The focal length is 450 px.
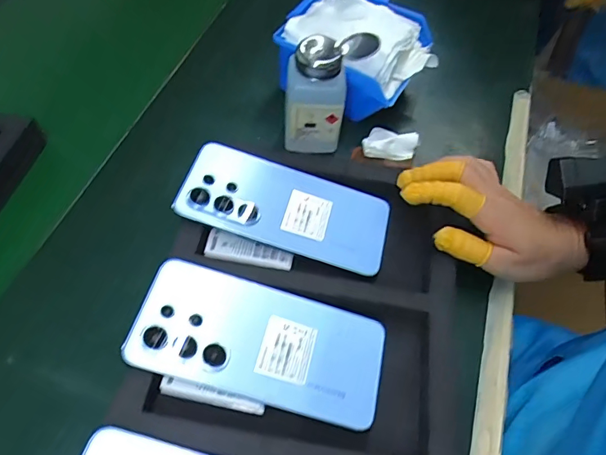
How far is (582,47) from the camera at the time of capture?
0.758 metres

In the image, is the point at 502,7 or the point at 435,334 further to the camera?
the point at 502,7

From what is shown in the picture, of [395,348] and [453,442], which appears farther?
[395,348]

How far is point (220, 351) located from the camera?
0.299 metres

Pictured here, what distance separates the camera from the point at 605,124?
878 mm

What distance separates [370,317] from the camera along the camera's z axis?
1.084ft

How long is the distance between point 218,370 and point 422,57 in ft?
1.220

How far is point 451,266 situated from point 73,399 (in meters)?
0.296

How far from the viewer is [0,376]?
1.071 feet

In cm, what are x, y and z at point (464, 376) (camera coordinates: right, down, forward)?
(11.6, 10.7, 32.0)

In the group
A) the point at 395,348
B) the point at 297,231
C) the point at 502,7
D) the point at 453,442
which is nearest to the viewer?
the point at 453,442

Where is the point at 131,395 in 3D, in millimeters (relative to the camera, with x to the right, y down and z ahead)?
(-118, 115, 305)

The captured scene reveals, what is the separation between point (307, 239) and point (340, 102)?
134 mm

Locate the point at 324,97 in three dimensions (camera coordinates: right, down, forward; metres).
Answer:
(0.019, -0.115, 0.392)

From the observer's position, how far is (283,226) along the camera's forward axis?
36.2 centimetres

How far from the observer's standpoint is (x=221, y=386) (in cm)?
28.9

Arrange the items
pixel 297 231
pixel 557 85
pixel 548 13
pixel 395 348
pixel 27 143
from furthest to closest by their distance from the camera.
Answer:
pixel 557 85, pixel 548 13, pixel 27 143, pixel 297 231, pixel 395 348

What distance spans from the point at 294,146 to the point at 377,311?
18.8 cm

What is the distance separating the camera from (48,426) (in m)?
0.309

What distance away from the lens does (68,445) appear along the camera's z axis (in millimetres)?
303

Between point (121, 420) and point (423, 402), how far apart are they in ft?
0.670

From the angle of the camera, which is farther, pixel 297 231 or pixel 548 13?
pixel 548 13

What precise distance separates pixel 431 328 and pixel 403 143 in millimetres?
193
